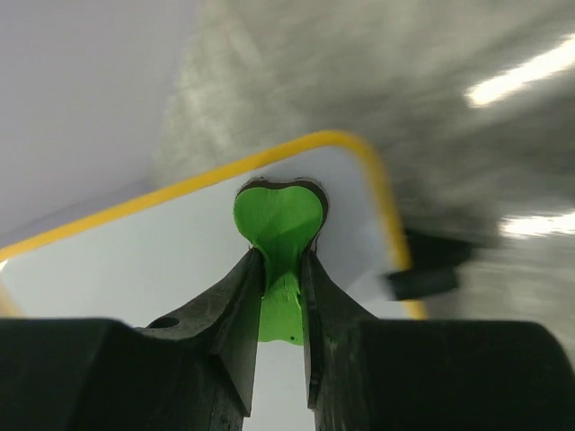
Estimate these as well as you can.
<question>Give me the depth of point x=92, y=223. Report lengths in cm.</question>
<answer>15.7 cm</answer>
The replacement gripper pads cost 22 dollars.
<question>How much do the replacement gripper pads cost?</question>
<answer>The replacement gripper pads cost 22 dollars.</answer>
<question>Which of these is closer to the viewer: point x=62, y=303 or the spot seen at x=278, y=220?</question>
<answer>the spot seen at x=278, y=220</answer>
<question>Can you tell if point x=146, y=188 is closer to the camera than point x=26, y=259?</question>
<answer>no</answer>
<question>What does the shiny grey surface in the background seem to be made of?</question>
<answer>Possibly metal or polished stone</answer>
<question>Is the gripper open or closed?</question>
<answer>Mostly closed</answer>
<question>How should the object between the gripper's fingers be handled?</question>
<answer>Hold it gently at its narrow middle and avoid squeezing too hard, in case it bends or gets damaged.</answer>
